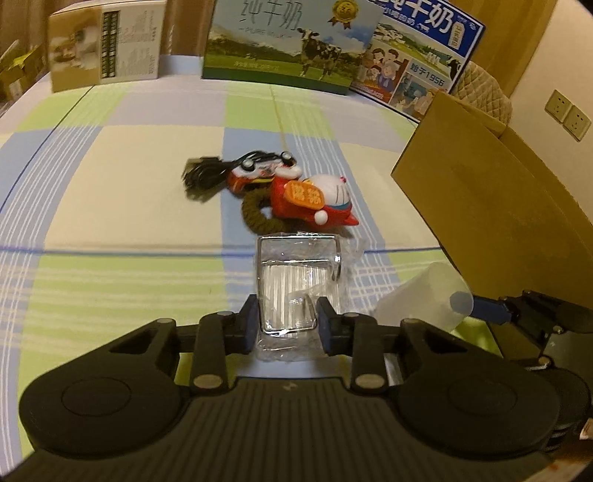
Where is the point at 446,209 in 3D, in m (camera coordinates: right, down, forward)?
(0.163, -0.027, 0.254)

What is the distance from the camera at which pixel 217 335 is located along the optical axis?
84mm

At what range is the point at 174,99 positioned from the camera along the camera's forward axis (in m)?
0.307

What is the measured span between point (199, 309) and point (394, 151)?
348 mm

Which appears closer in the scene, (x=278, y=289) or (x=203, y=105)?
(x=278, y=289)

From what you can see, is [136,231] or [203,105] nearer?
[136,231]

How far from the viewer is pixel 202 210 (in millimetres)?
210

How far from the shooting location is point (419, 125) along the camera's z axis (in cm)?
26.8

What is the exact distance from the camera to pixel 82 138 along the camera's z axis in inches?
8.70

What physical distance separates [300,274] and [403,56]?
49.7 cm

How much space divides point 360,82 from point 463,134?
0.344 m

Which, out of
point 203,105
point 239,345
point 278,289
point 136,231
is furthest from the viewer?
point 203,105

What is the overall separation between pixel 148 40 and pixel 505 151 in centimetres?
44.8

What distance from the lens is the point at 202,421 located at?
4.6 cm

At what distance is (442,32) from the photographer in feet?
1.156

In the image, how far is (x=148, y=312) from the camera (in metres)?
0.148

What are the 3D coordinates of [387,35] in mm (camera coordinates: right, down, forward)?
(185, -380, 398)

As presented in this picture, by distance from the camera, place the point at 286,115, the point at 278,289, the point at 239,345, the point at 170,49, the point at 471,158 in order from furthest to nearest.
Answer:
1. the point at 170,49
2. the point at 286,115
3. the point at 471,158
4. the point at 278,289
5. the point at 239,345

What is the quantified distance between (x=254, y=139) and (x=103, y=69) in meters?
0.267

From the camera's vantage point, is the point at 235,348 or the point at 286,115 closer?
the point at 235,348

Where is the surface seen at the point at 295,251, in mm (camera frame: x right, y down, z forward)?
(3, 9, 167)

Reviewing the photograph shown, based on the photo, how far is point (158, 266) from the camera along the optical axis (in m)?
0.170

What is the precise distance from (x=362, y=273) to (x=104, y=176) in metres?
0.238
